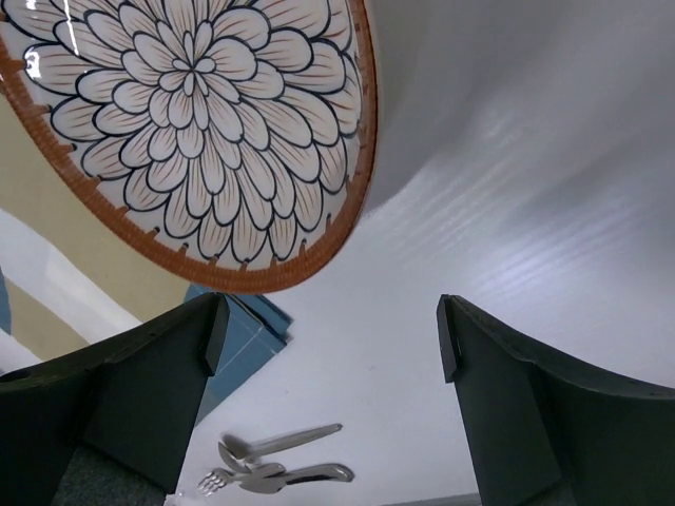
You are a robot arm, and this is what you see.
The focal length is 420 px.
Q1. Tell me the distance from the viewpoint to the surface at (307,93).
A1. Approximately 0.172 metres.

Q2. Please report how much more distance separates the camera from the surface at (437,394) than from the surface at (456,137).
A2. Approximately 0.089 metres.

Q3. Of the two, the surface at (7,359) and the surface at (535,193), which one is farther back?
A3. The surface at (7,359).

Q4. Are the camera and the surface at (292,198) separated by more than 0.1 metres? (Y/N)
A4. Y.

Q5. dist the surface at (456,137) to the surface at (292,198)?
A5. Approximately 0.078 metres.

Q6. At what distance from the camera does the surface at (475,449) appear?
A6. Approximately 0.114 metres.

